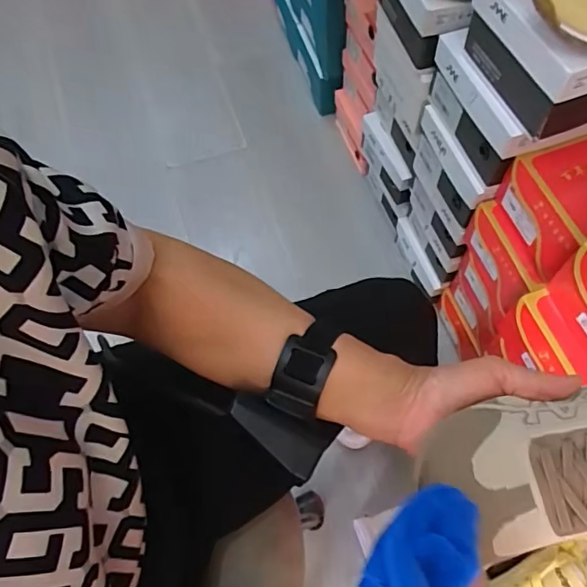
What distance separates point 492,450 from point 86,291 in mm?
246

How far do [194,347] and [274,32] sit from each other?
51.74 inches

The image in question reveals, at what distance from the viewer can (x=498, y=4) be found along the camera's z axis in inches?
21.92

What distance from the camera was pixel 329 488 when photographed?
3.038 ft

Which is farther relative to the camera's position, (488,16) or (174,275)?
(488,16)

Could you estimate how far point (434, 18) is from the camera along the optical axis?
682mm

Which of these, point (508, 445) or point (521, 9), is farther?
point (521, 9)

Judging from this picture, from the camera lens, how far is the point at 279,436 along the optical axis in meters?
0.339

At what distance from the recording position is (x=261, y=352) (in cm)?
35.7

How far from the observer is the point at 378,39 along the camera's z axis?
87.6 cm

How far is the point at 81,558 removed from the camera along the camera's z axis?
23.9 cm

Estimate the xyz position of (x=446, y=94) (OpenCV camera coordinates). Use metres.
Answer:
(0.225, -0.285, 0.714)

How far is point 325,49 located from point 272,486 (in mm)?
1043

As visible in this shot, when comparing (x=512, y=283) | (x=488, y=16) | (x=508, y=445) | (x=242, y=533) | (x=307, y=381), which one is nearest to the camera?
(x=508, y=445)

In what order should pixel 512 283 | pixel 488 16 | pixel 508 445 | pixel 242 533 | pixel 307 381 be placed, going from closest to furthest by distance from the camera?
1. pixel 508 445
2. pixel 307 381
3. pixel 242 533
4. pixel 488 16
5. pixel 512 283

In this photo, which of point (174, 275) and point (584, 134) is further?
point (584, 134)

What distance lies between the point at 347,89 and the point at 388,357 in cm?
96.5

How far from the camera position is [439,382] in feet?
1.106

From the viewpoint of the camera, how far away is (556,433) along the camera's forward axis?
11.37 inches

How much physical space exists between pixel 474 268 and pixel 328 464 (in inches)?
17.52

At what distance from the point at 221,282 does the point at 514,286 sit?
1.606 feet

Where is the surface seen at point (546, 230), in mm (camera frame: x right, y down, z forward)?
(324, -78, 611)

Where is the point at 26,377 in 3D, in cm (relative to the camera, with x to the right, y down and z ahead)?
(-11.4, 3.7, 23.6)
